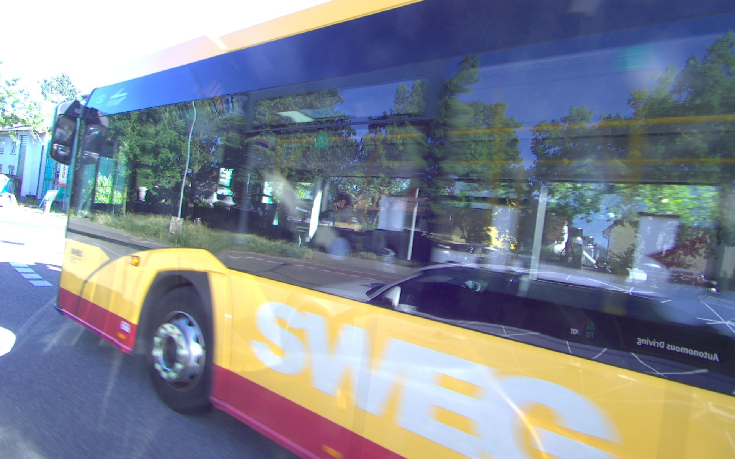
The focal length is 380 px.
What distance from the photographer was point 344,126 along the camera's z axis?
6.95 ft

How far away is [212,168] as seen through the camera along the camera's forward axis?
3.95 meters

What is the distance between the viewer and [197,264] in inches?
109

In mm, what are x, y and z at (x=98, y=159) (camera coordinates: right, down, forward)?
(-2803, -804, 3910)

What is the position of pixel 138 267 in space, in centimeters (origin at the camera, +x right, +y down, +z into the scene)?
(-197, 23, 323)

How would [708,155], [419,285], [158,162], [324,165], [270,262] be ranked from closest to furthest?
[270,262]
[708,155]
[158,162]
[419,285]
[324,165]

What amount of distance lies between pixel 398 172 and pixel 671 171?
2633 mm

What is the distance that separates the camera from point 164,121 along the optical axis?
3.54 m

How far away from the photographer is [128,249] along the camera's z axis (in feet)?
11.0

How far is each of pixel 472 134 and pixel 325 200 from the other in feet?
10.3

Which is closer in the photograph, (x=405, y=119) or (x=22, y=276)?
(x=405, y=119)

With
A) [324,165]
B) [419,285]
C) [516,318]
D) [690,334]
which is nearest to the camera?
[690,334]

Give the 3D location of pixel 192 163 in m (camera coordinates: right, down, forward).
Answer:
(-1.78, -0.74, 3.81)

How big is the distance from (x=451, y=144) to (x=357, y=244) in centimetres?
242

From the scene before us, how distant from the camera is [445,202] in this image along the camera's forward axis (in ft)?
5.89

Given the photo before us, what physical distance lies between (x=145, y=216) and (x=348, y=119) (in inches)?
98.5

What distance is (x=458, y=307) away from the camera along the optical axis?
13.8 feet

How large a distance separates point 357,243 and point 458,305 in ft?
4.33

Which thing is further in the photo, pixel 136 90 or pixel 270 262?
pixel 136 90

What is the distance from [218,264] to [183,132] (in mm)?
1658

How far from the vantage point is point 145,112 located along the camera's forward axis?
3494 millimetres

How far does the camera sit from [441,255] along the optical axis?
176cm

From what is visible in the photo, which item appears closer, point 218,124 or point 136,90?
point 136,90
